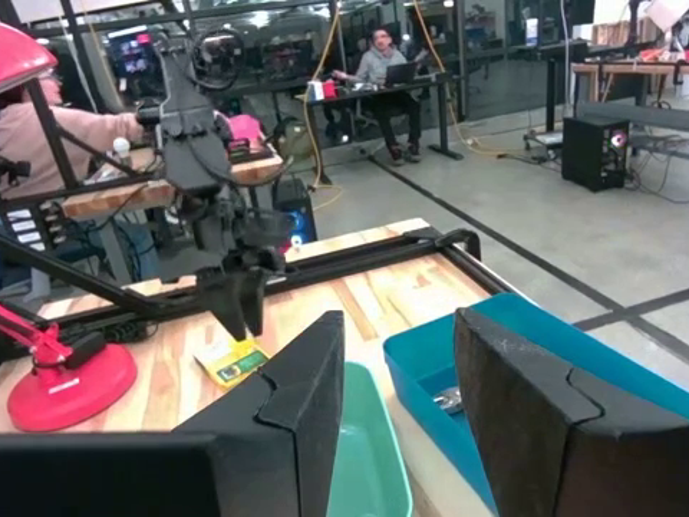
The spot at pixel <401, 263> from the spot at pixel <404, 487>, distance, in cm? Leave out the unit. 52.6
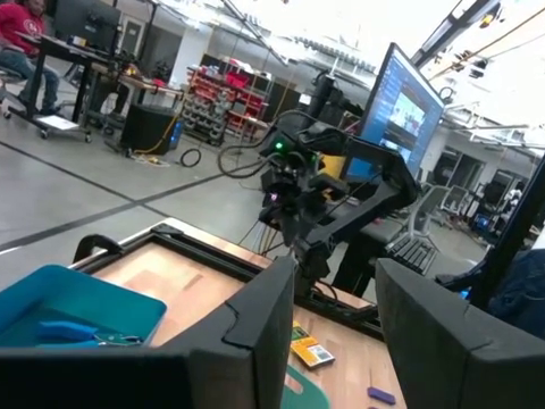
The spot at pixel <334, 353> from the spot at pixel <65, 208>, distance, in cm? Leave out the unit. 230.3
